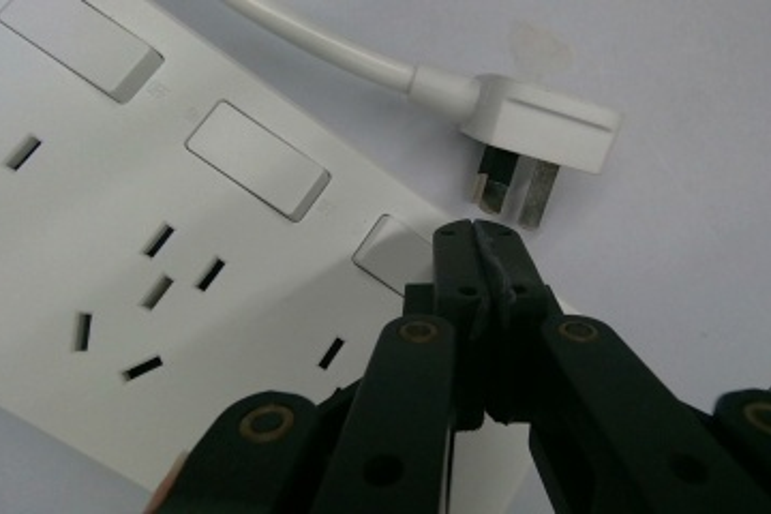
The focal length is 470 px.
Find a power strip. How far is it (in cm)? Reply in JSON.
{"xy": [206, 247], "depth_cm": 10.1}
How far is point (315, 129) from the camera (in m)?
0.108
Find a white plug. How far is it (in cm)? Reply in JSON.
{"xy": [523, 118], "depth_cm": 10.9}
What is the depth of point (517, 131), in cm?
11.0
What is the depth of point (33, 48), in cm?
9.7
